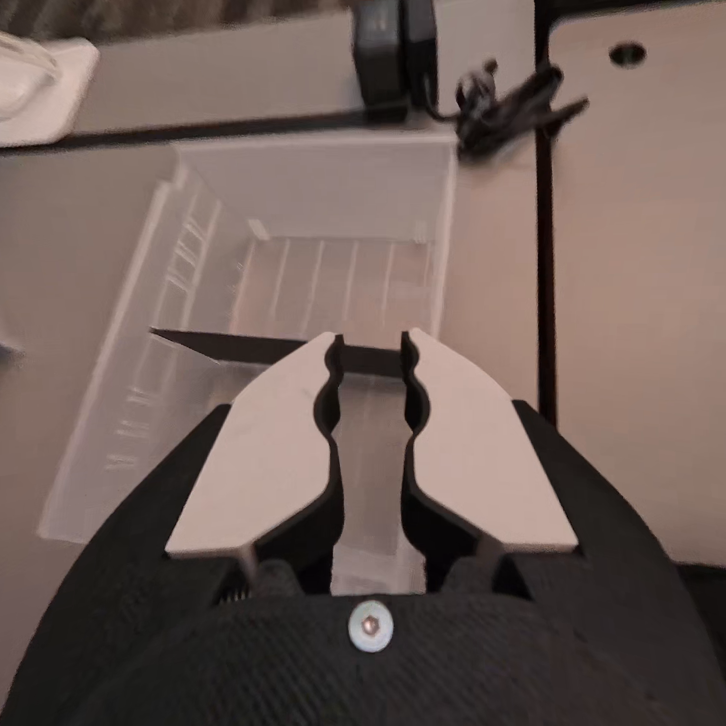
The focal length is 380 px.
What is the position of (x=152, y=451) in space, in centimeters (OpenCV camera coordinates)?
(-15.4, 6.5, 28.8)

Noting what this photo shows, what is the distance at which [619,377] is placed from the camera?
11.71 inches

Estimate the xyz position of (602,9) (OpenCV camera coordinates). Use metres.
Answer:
(0.316, -0.468, 0.489)

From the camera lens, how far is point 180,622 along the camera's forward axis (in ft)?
0.181

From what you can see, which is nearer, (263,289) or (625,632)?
(625,632)

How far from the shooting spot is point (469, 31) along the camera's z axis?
0.401 metres

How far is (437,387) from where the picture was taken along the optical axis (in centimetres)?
9.9

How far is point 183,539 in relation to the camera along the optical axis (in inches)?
2.61

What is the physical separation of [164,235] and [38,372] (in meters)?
0.229

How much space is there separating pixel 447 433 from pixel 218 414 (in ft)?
0.179

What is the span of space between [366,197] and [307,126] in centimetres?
17.5

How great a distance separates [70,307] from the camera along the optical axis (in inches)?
16.09

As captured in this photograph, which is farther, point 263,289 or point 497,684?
point 263,289

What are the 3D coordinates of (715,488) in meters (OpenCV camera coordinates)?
(0.253, 0.089, 0.265)

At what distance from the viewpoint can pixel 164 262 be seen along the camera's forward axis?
0.290 m

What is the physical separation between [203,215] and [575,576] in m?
0.349

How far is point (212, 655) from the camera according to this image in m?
0.049

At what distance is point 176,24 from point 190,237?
6.864 ft

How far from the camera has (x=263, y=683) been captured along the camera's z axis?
0.151 ft

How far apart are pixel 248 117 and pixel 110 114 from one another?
192 millimetres
